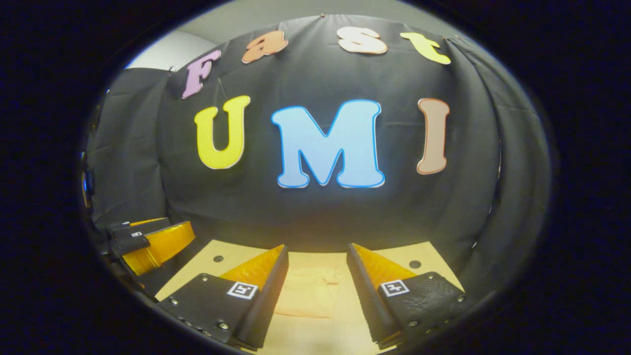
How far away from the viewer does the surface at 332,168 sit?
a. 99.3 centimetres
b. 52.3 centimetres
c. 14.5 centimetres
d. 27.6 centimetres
b.

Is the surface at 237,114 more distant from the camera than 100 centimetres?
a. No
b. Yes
a.

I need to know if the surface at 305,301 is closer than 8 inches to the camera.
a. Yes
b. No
b.

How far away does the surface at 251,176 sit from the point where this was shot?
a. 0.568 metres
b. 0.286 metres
a.

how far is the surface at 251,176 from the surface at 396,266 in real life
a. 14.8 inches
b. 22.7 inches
b.

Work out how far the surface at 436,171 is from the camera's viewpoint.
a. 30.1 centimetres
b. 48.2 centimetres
b.

